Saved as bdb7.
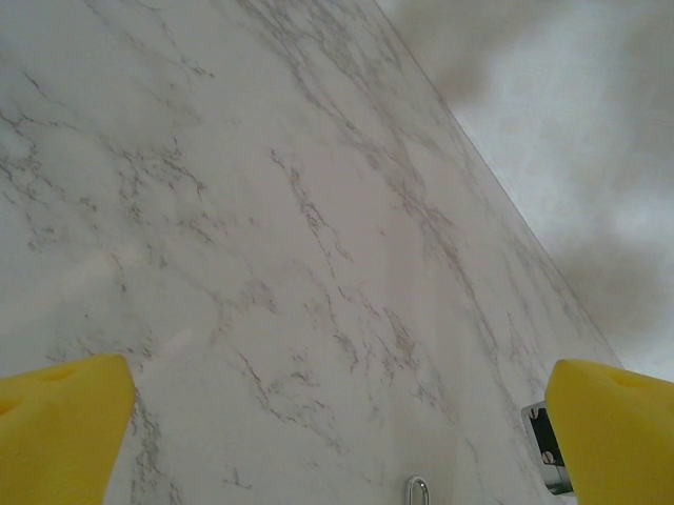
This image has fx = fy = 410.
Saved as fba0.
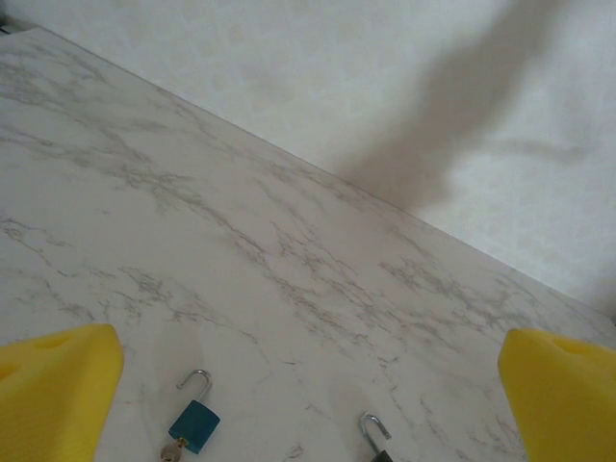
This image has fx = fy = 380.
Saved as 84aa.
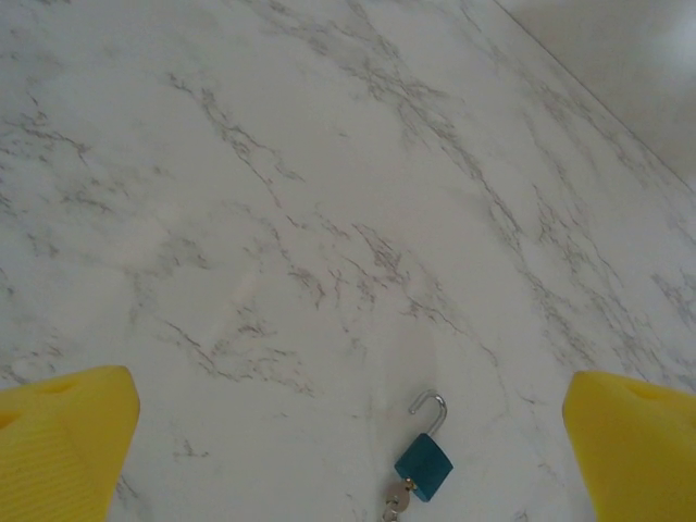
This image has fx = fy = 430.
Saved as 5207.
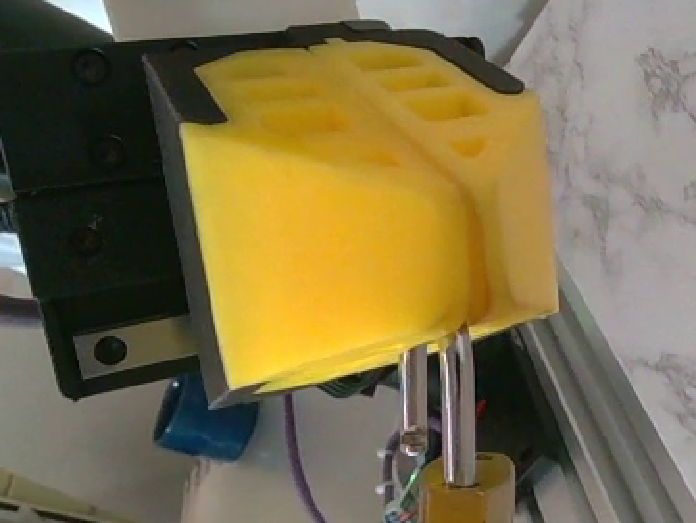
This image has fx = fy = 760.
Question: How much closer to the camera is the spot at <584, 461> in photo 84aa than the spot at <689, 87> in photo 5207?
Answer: 11.5 inches

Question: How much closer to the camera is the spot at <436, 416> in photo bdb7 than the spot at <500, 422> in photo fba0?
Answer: 4.1 inches

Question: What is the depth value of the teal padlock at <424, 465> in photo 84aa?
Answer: 8.9 inches

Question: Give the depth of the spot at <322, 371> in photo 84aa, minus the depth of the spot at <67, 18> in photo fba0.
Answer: -11.4 inches

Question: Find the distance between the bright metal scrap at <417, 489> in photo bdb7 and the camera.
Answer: 10.1 inches

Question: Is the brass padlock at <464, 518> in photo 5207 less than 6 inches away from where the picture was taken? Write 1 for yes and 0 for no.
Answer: 1

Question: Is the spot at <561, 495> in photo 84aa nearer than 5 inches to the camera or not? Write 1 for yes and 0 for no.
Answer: 0

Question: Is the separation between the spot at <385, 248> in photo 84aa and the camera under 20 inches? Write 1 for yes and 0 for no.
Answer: 1

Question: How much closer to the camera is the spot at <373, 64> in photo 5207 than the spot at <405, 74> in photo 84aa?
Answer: 8.3 inches

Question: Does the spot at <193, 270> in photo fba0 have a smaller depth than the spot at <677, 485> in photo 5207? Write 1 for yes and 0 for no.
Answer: 0

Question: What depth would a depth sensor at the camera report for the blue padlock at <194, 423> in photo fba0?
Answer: 9.8 inches

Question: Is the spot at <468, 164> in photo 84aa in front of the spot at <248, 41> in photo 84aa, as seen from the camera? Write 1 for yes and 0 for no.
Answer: 0

